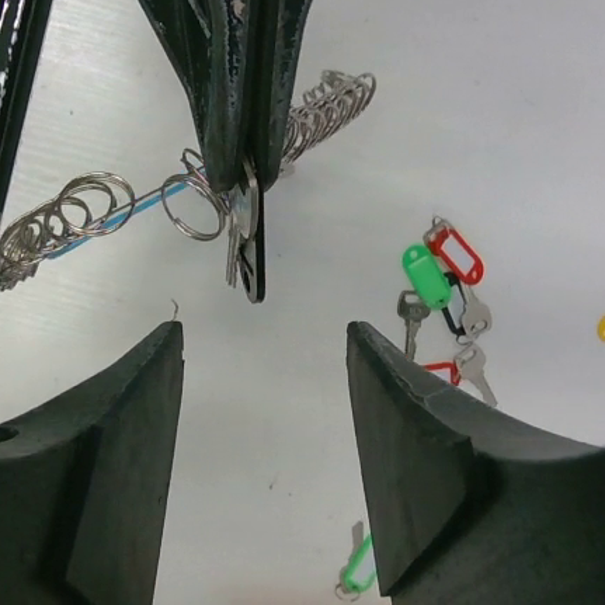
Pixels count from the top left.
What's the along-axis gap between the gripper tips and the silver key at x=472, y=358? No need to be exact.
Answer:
~12cm
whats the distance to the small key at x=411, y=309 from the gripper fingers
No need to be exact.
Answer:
~26cm
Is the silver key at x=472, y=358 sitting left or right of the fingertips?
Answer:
right
